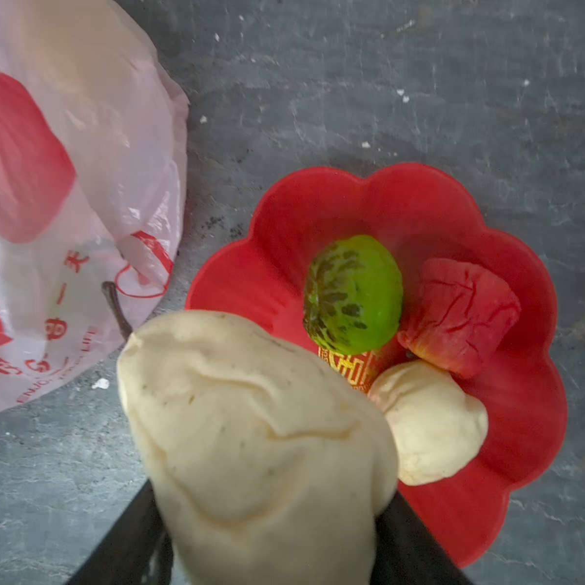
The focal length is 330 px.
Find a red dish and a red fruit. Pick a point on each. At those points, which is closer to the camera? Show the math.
Red dish: pixel (524, 405), depth ≈ 22.3 cm
Red fruit: pixel (458, 313), depth ≈ 20.0 cm
Comparison: 20.0 < 22.3
Closer: red fruit
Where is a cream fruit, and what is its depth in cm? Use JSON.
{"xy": [256, 430], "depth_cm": 7.9}
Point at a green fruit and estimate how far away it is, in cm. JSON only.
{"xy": [352, 294], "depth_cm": 19.5}
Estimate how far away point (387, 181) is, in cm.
22.6
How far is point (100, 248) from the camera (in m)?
0.19
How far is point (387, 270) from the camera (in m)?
0.20
